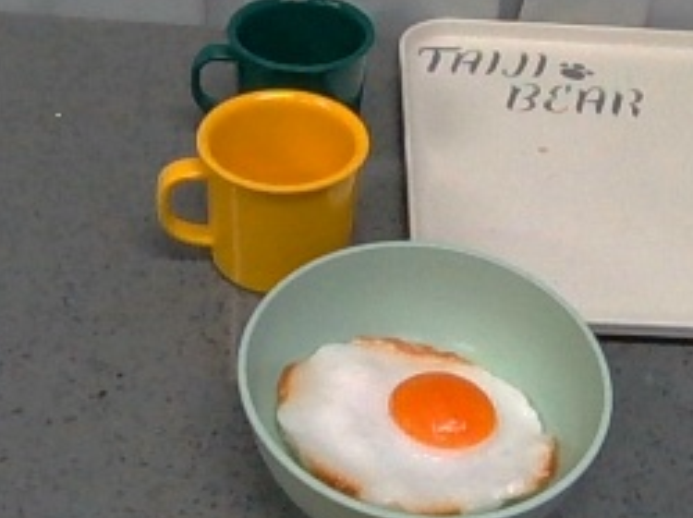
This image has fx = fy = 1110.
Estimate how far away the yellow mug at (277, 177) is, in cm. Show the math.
Real span ≈ 9.1 cm
Endpoints: (214, 258), (336, 104)
Span in pixels = √((336 − 214)² + (258 − 104)²) = 196 px
Depth = focal length × real span ÷ span in pixels = 1110 × 9.1 ÷ 196 = 51.5 cm
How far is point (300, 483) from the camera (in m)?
0.363
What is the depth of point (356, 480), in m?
0.395
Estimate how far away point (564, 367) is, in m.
0.428
